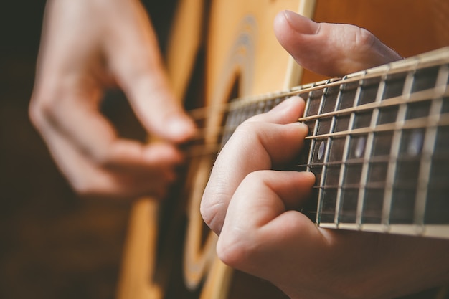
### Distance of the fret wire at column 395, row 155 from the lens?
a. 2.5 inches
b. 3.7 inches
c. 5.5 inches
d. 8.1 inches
d. 8.1 inches

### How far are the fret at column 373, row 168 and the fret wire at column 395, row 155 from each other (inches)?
0.4 inches

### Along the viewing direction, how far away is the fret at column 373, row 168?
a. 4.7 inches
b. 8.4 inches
b. 8.4 inches

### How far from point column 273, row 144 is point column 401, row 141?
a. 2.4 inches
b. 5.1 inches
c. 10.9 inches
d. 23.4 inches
a. 2.4 inches

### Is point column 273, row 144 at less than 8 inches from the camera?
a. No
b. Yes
a. No

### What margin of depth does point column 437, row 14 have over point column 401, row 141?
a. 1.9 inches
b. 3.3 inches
b. 3.3 inches

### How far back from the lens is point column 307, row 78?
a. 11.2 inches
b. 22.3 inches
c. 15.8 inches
a. 11.2 inches

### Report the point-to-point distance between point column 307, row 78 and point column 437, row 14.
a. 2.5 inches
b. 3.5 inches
a. 2.5 inches

